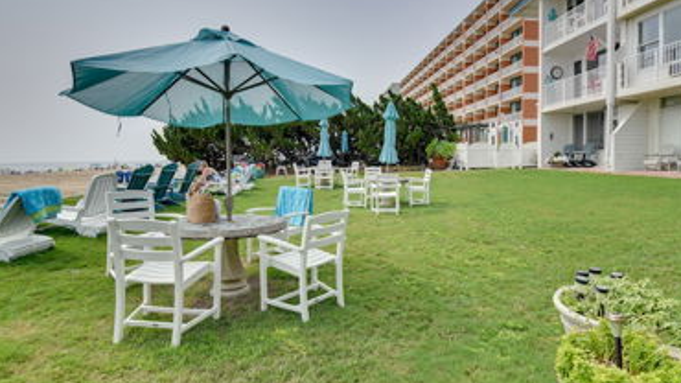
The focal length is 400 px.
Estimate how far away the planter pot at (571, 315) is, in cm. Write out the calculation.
Edges: (564, 285), (583, 329)
Actual span ≈ 29.9 cm
Apparent span = sqrt((583 - 564)^2 + (329 - 285)^2) = 48 px
Distance = focal length * actual span / apparent span = 400 * 29.9 / 48 = 249.2 cm
